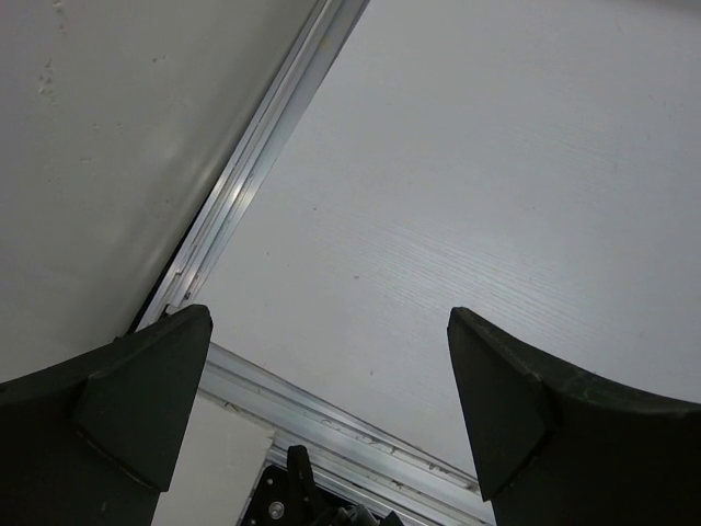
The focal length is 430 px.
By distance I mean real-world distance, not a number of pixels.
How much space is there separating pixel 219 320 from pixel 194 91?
9.91 inches

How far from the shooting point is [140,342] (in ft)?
0.350

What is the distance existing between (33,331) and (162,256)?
174 mm

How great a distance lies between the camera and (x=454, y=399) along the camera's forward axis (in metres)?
0.436

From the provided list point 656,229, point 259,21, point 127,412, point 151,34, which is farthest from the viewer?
point 259,21

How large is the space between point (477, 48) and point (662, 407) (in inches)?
23.71

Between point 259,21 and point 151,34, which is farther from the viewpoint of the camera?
point 259,21

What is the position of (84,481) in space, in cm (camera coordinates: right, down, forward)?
(-4.9, 4.1, 8.1)

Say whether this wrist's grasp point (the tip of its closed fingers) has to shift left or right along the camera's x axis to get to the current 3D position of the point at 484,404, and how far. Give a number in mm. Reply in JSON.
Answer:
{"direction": "right", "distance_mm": 42}

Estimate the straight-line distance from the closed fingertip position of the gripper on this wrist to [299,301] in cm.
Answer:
33.3

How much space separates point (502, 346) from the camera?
0.337 ft

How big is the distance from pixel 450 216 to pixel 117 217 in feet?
1.173

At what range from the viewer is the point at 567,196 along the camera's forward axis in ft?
1.617

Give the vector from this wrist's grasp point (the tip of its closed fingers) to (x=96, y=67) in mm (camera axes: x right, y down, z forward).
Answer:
(-186, -172, 182)

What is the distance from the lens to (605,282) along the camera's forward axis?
46.1 cm

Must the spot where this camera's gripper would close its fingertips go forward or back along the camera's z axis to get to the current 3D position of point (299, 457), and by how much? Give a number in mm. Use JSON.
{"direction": "forward", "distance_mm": 224}

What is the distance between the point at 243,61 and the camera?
0.533 meters

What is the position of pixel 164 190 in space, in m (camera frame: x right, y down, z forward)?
(-0.202, -0.088, 0.488)

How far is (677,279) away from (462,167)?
0.260 meters

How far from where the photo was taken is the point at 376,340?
1.510 feet

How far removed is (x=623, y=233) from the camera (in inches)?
18.71

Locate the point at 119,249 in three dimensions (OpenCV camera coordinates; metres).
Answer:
(-0.237, -0.019, 0.456)

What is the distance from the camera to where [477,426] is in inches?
4.62

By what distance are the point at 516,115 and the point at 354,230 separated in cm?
25.0

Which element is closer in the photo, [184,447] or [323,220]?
[184,447]

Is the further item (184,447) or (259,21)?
(259,21)

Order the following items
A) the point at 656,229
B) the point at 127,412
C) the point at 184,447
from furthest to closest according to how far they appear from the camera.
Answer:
1. the point at 656,229
2. the point at 184,447
3. the point at 127,412
